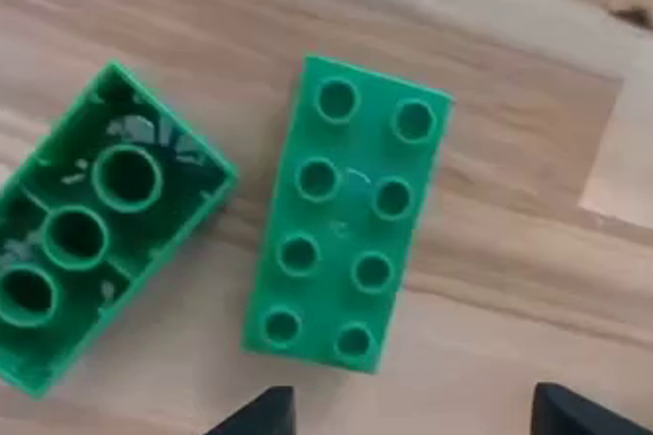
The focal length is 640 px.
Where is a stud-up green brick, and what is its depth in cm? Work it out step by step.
Position in the image: (346, 212)
Endpoints: (300, 360), (380, 75)
Apparent size = sqrt((380 - 300)^2 + (360 - 75)^2) = 296 px
True size: about 6.2 cm
Depth = focal length * true size / apparent size = 640 * 6.2 / 296 = 13.4 cm
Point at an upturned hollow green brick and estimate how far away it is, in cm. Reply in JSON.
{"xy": [71, 228], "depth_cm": 13.1}
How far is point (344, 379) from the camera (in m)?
0.168
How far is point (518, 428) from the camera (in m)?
0.180
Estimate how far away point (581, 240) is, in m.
0.168
